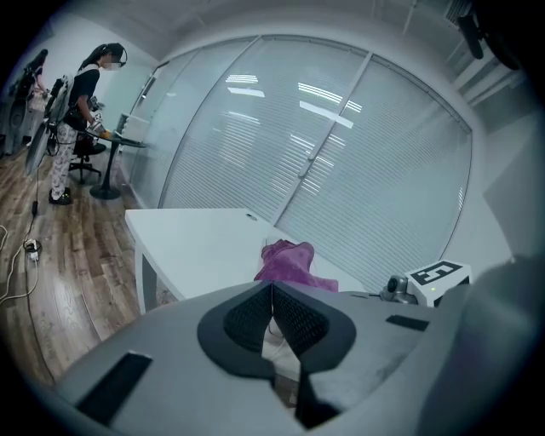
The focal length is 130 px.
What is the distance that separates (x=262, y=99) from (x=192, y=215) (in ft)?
2.98

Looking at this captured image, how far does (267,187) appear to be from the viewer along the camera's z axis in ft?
2.44

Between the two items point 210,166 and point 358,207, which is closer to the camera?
point 358,207

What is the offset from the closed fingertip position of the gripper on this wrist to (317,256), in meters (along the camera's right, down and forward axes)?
(0.232, 0.161, 0.535)

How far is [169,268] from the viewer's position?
6.61 inches

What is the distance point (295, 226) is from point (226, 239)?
0.46m

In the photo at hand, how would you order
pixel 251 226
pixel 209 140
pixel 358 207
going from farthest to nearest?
pixel 209 140 → pixel 358 207 → pixel 251 226

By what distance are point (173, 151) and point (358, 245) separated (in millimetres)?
1632

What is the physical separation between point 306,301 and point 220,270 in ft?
0.69

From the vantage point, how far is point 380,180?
57.5 centimetres

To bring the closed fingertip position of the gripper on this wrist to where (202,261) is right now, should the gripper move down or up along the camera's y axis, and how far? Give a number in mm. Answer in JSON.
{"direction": "down", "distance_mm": 34}

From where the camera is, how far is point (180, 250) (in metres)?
0.21

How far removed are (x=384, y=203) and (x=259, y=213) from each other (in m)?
0.72

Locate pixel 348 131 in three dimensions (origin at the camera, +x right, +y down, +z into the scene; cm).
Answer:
(44.2, -48.7, 59.9)

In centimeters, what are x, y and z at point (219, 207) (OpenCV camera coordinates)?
(-35.7, -6.1, 84.7)

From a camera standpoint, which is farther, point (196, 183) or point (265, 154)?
point (196, 183)

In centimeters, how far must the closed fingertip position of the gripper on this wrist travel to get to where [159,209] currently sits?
36.0

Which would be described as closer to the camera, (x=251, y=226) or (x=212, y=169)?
(x=251, y=226)

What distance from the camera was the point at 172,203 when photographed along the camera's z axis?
101.4 centimetres

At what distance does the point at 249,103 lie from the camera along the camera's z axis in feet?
2.43

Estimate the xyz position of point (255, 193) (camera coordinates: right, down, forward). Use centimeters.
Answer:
(-9.4, -13.6, 76.8)

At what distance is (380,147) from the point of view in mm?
555

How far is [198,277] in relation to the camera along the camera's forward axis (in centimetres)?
18.8

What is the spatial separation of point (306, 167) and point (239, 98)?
30.19 inches

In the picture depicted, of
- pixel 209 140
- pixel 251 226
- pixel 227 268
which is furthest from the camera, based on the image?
pixel 209 140

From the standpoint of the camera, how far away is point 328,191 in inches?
26.15

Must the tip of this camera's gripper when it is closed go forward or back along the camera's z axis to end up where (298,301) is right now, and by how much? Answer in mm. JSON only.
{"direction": "back", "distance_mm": 41}
